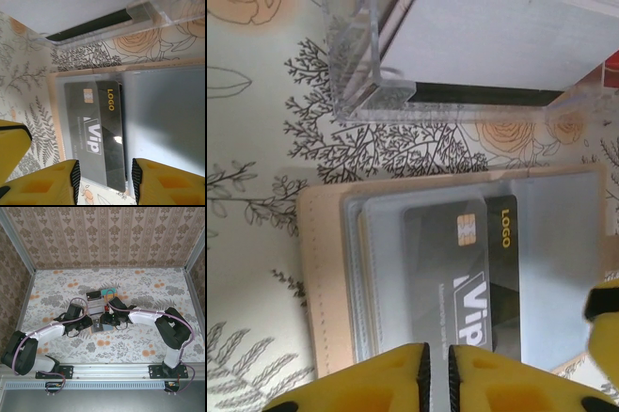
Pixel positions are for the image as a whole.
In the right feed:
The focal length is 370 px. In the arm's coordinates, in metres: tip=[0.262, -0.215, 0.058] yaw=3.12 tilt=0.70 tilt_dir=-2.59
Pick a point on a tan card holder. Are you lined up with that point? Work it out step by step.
Tan card holder: pixel (322, 283)
Where the gripper would land, going straight down: (378, 322)
Offset right in the image ≈ -0.015 m
Offset up in the image ≈ 0.015 m
Image right, in the arm's axes = (cos(yaw), sin(yaw)) = (cos(3.12), sin(3.12)) = (-1.000, 0.022)
Image up, in the arm's axes = (-sin(yaw), cos(yaw)) = (-0.022, -1.000)
Move = offset right * image right + offset up * image up = -0.015 * (-1.000, 0.022) + 0.015 * (-0.022, -1.000) = (0.015, -0.015) m
New position = tip + move = (0.262, -0.215) + (0.015, -0.015) = (0.277, -0.230) m
Length of the move = sqrt(0.015^2 + (-0.015)^2) = 0.021 m
Lined up (within 0.02 m)? 0.021 >= 0.02, so no
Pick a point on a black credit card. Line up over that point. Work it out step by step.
Black credit card: pixel (472, 273)
Where the gripper would land, going straight down: (378, 322)
Offset right in the image ≈ 0.041 m
Offset up in the image ≈ 0.011 m
Image right, in the arm's axes = (cos(yaw), sin(yaw)) = (cos(3.12), sin(3.12)) = (-1.000, 0.022)
Image up, in the arm's axes = (-sin(yaw), cos(yaw)) = (-0.022, -1.000)
Move = offset right * image right + offset up * image up = 0.041 * (-1.000, 0.022) + 0.011 * (-0.022, -1.000) = (-0.041, -0.010) m
New position = tip + move = (0.262, -0.215) + (-0.041, -0.010) = (0.221, -0.225) m
Length of the move = sqrt((-0.041)^2 + (-0.010)^2) = 0.042 m
Lined up before the move (within 0.02 m)? 0.042 >= 0.02, so no
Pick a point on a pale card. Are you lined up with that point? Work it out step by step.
Pale card: pixel (505, 38)
Where the gripper would land, going straight down: (378, 322)
Offset right in the image ≈ 0.027 m
Offset up in the image ≈ 0.086 m
Image right, in the arm's axes = (cos(yaw), sin(yaw)) = (cos(3.12), sin(3.12)) = (-1.000, 0.022)
Image up, in the arm's axes = (-sin(yaw), cos(yaw)) = (-0.022, -1.000)
Move = offset right * image right + offset up * image up = 0.027 * (-1.000, 0.022) + 0.086 * (-0.022, -1.000) = (-0.029, -0.085) m
New position = tip + move = (0.262, -0.215) + (-0.029, -0.085) = (0.233, -0.300) m
Length of the move = sqrt((-0.029)^2 + (-0.085)^2) = 0.090 m
Lined up (within 0.02 m)? 0.090 >= 0.02, so no
